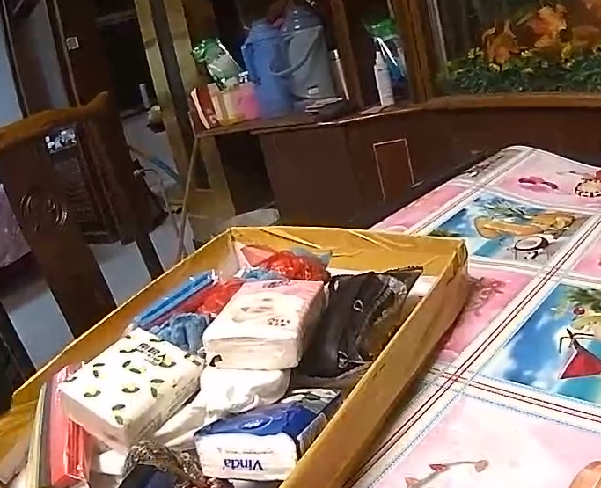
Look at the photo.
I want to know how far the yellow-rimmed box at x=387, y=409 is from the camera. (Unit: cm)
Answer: Roughly 28.4 cm from the viewpoint.
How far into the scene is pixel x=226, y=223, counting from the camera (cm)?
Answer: Maybe 234.8 cm.
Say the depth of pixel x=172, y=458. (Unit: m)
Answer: 0.242 m from the camera.
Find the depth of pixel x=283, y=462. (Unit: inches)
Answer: Roughly 8.9 in from the viewpoint.
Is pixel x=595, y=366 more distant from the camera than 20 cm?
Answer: yep
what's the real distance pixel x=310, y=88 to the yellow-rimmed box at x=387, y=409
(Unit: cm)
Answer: Approximately 163.2 cm.
